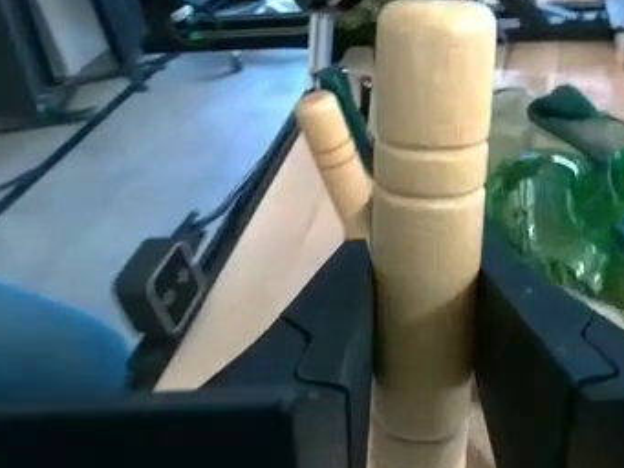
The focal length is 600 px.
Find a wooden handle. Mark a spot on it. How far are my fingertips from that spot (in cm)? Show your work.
Where the fingertips would meet: at (428, 263), depth ~ 10.9 cm
Wooden handle: at (438, 33), depth ~ 8.0 cm
Forward = object depth - fingertip depth = 8.0 - 10.9 = -2.9 cm
Right of the fingertips ~ -0.2 cm
Down from the fingertips ~ -3.6 cm
Total distance = sqrt(forward**2 + right**2 + down**2) = sqrt((-2.9)**2 + (-0.2)**2 + (-3.6)**2) = 4.6 cm
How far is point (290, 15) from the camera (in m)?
0.761
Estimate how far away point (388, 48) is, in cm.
8.4
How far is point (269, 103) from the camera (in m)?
2.393
